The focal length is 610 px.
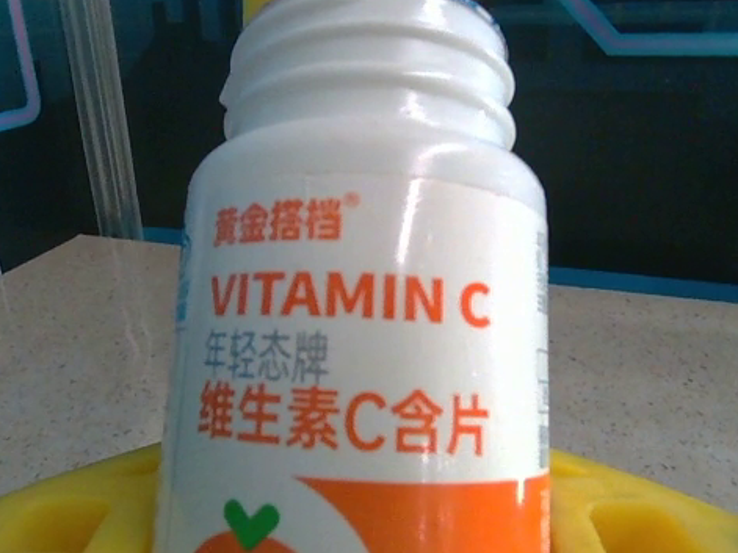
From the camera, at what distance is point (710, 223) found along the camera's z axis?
0.573 metres

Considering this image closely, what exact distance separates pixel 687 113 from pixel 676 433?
303 millimetres

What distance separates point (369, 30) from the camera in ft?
0.200

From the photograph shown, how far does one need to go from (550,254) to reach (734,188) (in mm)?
169

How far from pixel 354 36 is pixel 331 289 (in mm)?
27

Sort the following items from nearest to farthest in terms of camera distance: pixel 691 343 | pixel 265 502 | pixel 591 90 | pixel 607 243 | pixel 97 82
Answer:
pixel 265 502
pixel 691 343
pixel 591 90
pixel 607 243
pixel 97 82

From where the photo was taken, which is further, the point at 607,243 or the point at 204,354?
the point at 607,243

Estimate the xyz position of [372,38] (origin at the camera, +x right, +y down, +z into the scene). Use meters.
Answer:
(0.000, -0.024, 0.061)

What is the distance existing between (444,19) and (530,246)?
0.083ft

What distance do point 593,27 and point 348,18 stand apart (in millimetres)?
549

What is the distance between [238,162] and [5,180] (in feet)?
2.127

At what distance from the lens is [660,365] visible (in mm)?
449

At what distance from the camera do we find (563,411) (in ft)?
1.319

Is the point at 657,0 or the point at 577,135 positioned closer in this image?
the point at 657,0

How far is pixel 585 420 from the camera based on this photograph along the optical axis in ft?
1.286

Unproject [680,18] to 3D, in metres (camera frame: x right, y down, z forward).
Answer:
(0.262, -0.218, 0.514)

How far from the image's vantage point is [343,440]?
2.00 inches

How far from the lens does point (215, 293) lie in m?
0.057

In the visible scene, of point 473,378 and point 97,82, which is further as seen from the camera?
point 97,82

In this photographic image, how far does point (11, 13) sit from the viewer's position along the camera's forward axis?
575 mm

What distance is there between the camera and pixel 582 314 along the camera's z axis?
523 millimetres

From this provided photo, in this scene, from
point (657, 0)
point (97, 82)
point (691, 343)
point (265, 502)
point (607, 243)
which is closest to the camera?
point (265, 502)

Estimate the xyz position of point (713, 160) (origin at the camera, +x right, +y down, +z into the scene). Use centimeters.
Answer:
(30.6, -10.4, 55.1)
